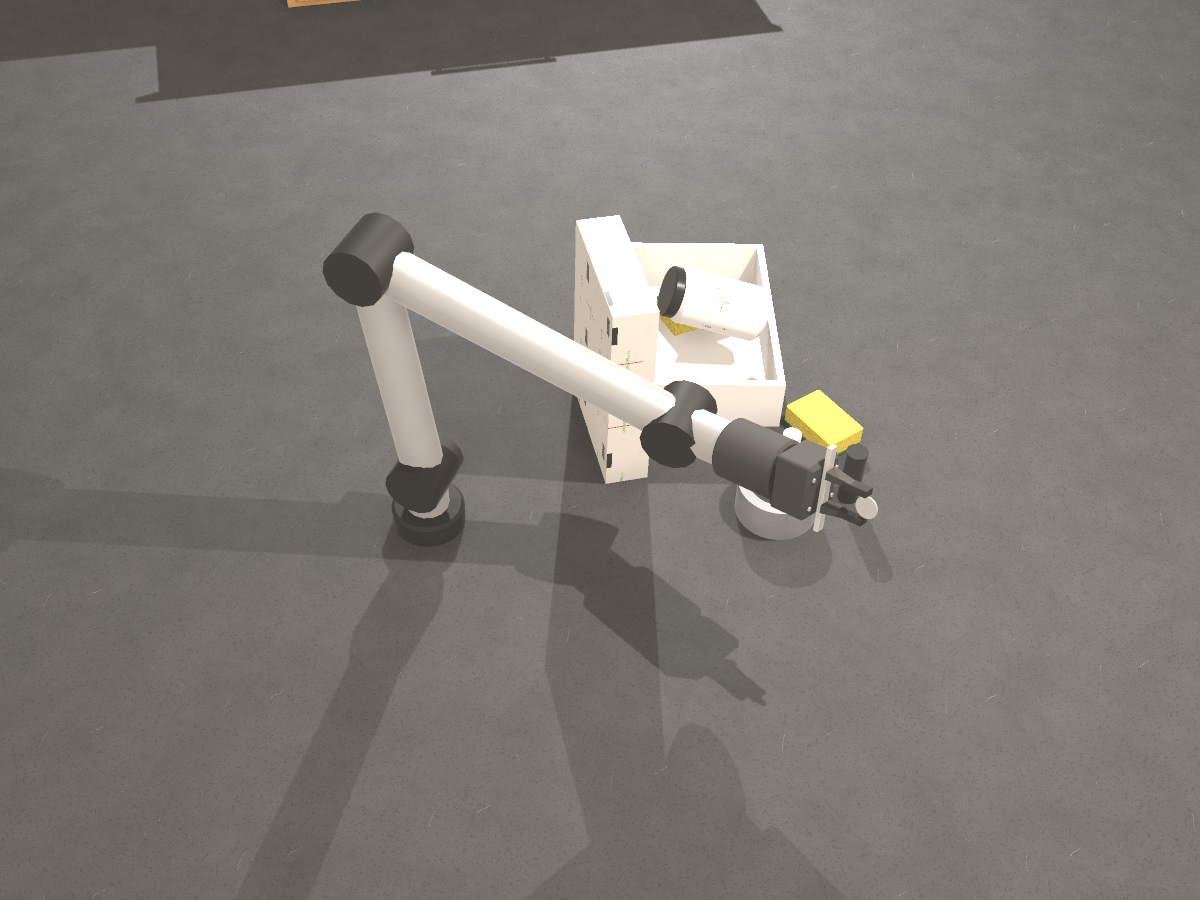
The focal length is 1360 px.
Depth to the sponge at <823, 422>, please. Measure in m.
Answer: 1.77
Depth to the spot at <534, 258>, please. Measure in m.
Answer: 2.05
Depth to the spot at <121, 206>, please. Measure in m.
Answer: 2.12
Depth to the jar at <714, 303>, please. Measure in m.
Answer: 1.79
Depth to the box at <614, 333>, please. Measure in m.
Answer: 1.55
Depth to the cylinder at <854, 470>, please. Measure in m.
Answer: 1.67
